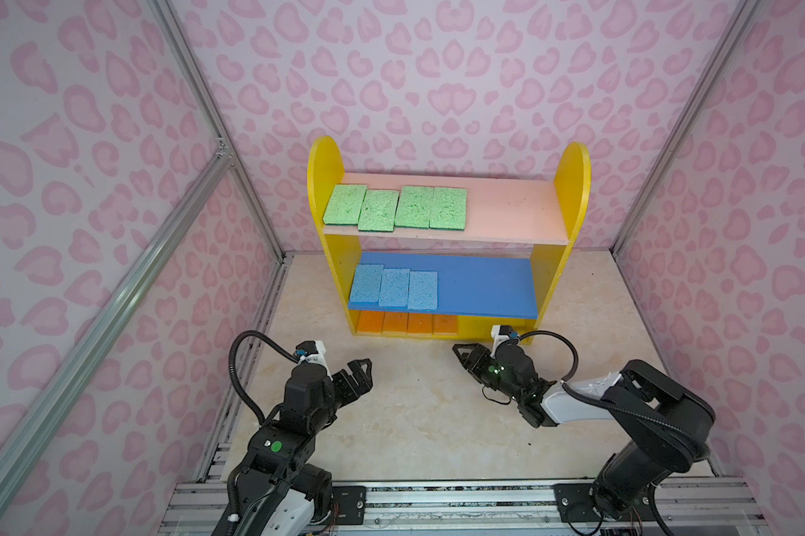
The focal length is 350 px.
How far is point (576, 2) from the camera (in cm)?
74.5
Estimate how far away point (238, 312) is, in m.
1.044
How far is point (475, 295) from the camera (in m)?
0.925
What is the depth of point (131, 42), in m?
0.669
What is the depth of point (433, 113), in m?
0.917
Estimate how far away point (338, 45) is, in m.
0.799
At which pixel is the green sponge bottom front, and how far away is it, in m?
(377, 214), 0.708 m
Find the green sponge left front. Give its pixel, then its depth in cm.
(344, 207), 71.8 cm
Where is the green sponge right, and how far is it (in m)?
(414, 204), 0.726 m
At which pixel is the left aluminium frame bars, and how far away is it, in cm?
(226, 150), 92.5 cm
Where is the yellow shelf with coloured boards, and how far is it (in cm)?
(371, 295), 91.9 cm
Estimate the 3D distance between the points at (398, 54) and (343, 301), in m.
0.598
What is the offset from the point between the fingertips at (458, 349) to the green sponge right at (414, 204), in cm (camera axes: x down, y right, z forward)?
-33.1, -10.3, -16.7
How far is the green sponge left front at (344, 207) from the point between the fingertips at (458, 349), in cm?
44.1
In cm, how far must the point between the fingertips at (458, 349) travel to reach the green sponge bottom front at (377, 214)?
39.9
